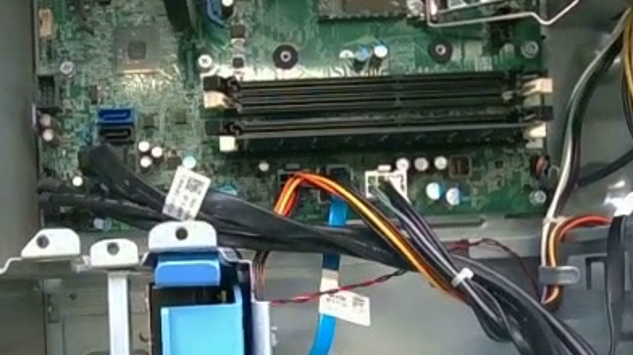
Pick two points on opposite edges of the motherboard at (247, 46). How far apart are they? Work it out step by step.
Real size ~ 24.3 cm
Edges: (37, 46), (543, 46)
Apparent size = 543 - 37 = 506 px
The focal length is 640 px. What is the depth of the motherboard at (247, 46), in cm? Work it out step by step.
Distance = focal length * real size / apparent size = 640 * 24.3 / 506 = 30.7 cm
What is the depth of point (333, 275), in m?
0.262
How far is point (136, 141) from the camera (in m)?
0.306
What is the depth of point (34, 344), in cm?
29.8
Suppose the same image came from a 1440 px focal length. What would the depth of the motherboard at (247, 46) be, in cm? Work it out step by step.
Distance = focal length * real size / apparent size = 1440 * 24.3 / 506 = 69.2 cm
